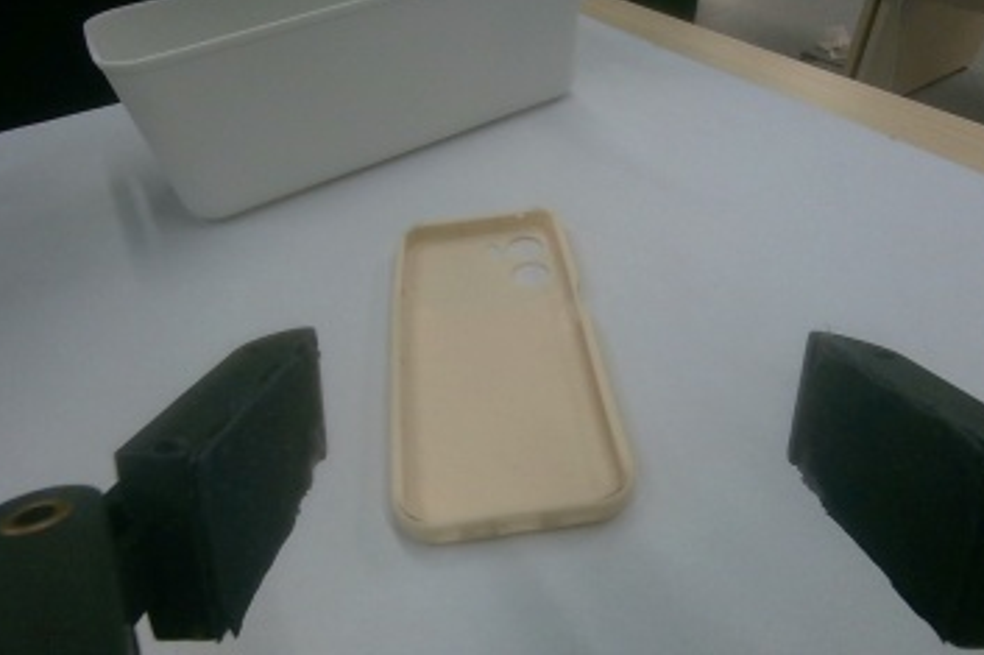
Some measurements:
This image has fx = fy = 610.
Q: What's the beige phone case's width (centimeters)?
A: 8.4 centimetres
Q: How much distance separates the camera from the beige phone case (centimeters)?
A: 21.6 centimetres
